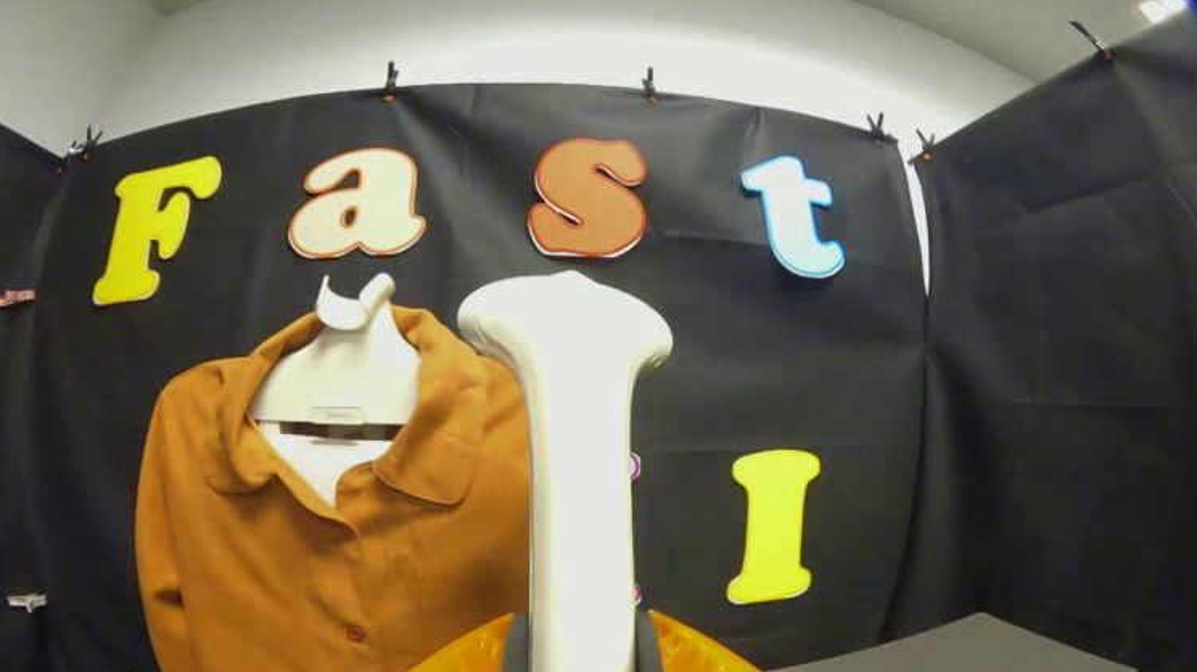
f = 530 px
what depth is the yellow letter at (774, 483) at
Approximately 84.1 centimetres.
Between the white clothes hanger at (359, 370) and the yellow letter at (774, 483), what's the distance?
Approximately 70.2 centimetres.
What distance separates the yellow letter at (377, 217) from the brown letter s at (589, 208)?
Approximately 34.8 centimetres.
